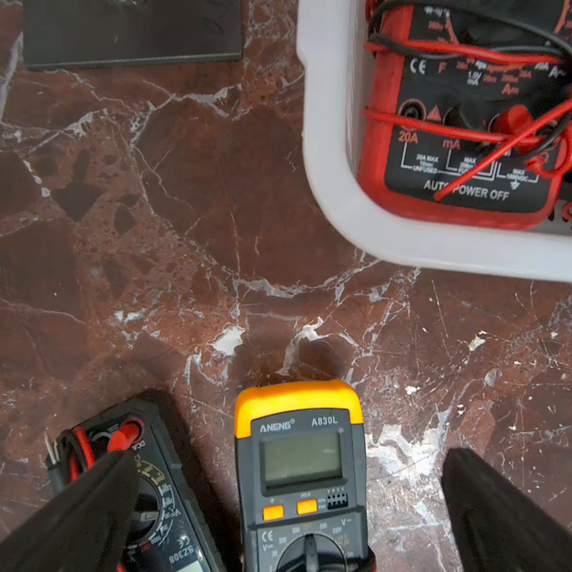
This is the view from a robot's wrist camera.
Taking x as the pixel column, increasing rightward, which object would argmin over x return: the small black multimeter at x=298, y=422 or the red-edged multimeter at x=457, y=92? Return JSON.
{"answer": "the small black multimeter"}
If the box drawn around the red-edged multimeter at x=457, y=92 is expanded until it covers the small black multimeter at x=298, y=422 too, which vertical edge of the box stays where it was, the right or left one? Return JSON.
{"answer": "right"}
